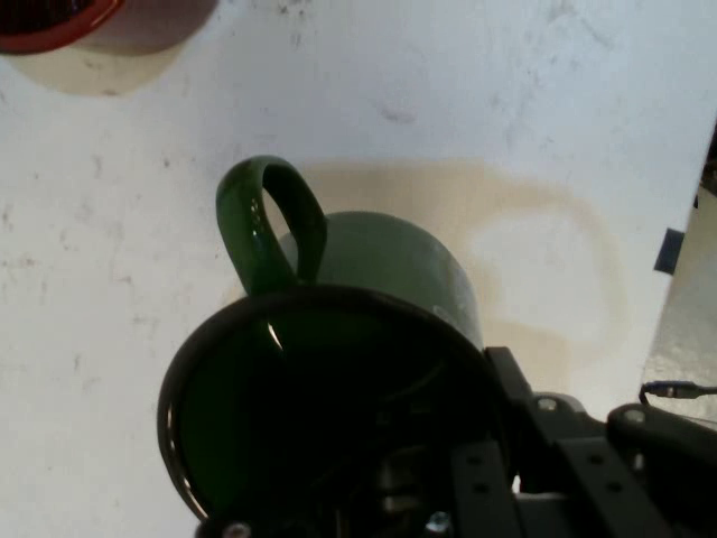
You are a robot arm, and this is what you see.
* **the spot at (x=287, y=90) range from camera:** 11.0 in
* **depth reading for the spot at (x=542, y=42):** 10.4 in
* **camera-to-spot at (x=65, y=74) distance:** 11.4 in
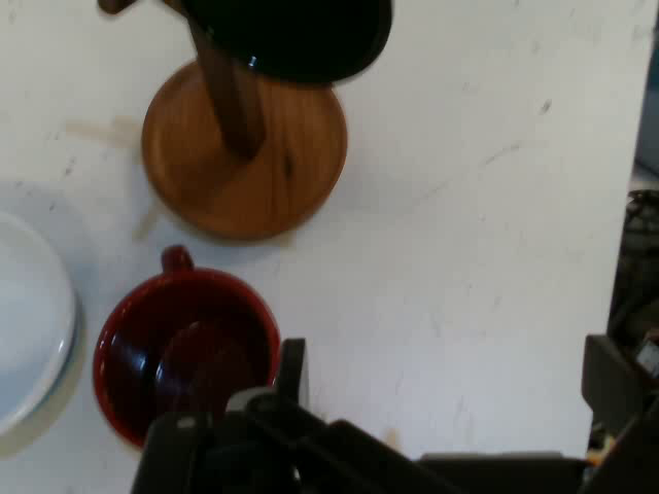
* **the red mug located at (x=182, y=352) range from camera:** 16.3 in
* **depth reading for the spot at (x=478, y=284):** 16.8 in
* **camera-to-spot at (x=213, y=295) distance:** 14.7 in
